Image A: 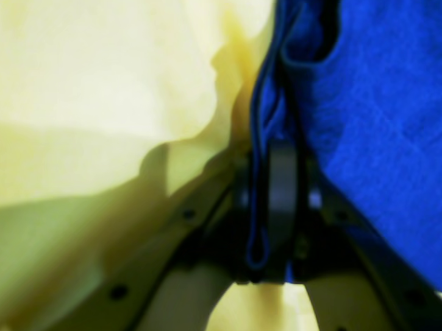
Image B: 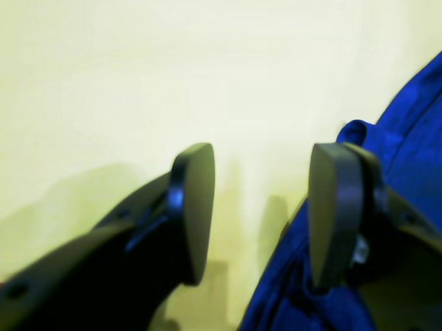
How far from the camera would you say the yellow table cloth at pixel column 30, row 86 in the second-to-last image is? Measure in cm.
8.5

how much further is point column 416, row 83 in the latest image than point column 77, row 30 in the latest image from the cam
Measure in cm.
3.5

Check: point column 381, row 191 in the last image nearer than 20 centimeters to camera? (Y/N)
Y.

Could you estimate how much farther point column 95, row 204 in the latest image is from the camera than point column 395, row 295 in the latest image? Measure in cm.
8.8

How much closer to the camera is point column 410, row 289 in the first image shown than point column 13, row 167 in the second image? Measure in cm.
9.5

